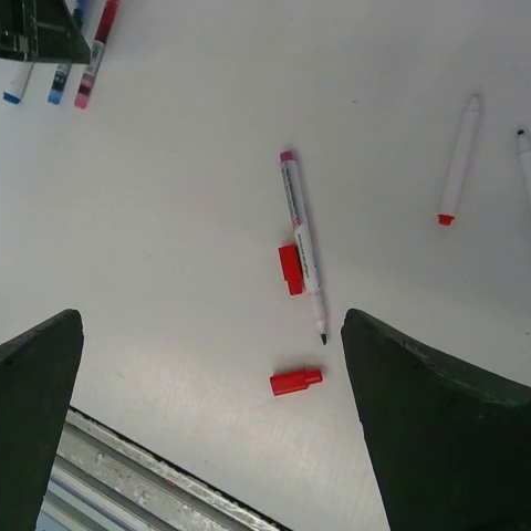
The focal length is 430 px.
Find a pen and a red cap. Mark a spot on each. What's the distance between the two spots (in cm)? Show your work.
Pen: at (291, 177), depth ≈ 30.4 cm
Red cap: at (288, 253), depth ≈ 29.8 cm
Difference across the image ≈ 5.4 cm
Depth difference = 30.4 − 29.8 = 0.6 cm
Straight-line distance = √(difference across the image² + depth difference²) = √(5.4² + 0.6²) = 5.4 cm
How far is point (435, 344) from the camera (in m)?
0.269
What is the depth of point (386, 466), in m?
0.111
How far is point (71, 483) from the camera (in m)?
0.354
